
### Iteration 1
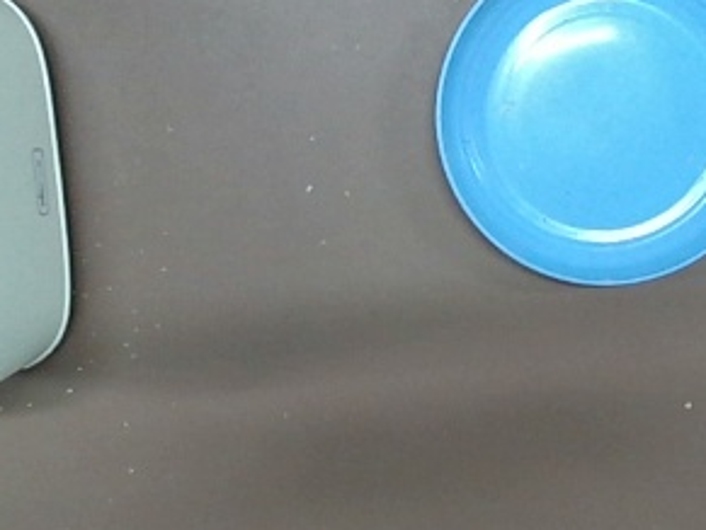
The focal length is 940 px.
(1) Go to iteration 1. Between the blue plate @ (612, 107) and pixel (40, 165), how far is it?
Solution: about 0.332 meters
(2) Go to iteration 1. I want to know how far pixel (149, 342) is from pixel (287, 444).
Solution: about 0.108 meters

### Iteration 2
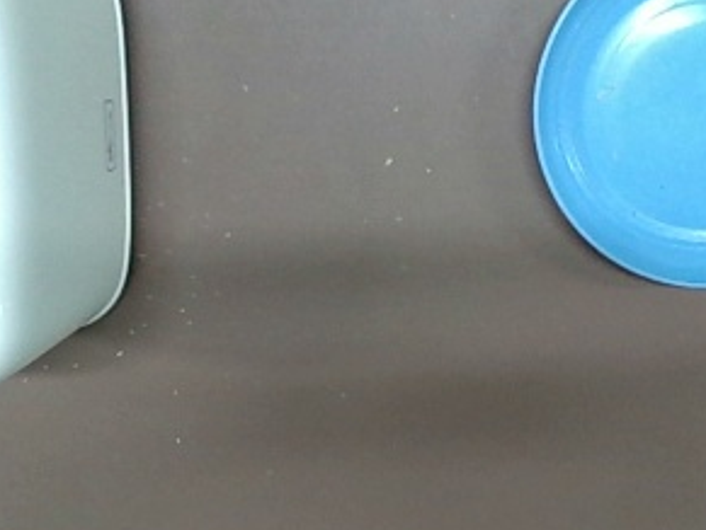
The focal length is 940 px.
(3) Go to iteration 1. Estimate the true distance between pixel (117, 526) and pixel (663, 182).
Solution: about 0.406 meters
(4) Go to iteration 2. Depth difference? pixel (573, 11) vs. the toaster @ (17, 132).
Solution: about 0.090 meters
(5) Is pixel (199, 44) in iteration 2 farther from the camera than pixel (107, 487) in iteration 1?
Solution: no
